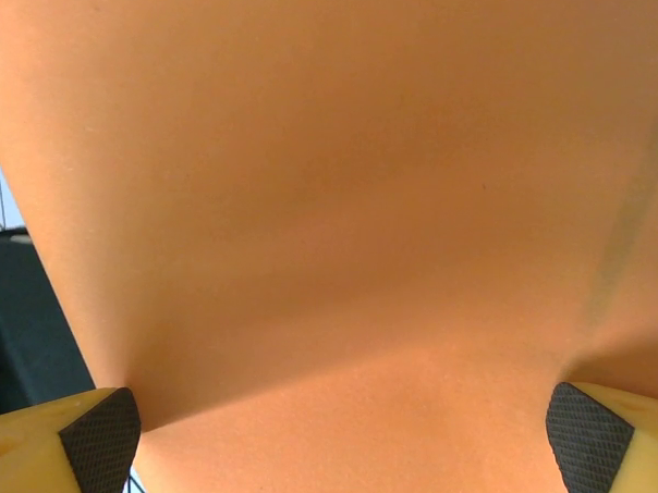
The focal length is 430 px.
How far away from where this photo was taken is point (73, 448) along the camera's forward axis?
7.3 centimetres

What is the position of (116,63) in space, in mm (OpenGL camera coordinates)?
(-43, 37, -87)

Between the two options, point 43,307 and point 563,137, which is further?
point 43,307

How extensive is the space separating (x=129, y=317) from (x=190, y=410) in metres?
0.028

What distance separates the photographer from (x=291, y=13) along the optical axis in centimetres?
8.1

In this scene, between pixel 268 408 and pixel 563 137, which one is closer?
pixel 563 137

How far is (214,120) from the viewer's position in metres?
0.088

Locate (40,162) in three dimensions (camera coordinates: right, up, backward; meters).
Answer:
(-0.064, 0.018, -0.095)

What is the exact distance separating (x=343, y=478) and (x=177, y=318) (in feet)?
0.194

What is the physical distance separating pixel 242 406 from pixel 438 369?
49mm

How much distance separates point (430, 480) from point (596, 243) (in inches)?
2.74

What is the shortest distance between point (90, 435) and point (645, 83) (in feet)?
0.380

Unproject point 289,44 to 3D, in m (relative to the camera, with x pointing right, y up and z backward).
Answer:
(-0.008, 0.039, -0.083)

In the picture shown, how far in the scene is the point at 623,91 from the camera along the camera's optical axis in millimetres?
74

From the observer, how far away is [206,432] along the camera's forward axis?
109 millimetres

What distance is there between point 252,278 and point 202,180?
0.024 metres

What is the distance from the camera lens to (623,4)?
7.1cm

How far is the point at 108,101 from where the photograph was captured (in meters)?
0.089

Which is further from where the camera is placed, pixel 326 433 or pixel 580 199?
pixel 326 433

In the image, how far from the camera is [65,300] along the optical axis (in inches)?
4.13

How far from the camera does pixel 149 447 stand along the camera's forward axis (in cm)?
11.2
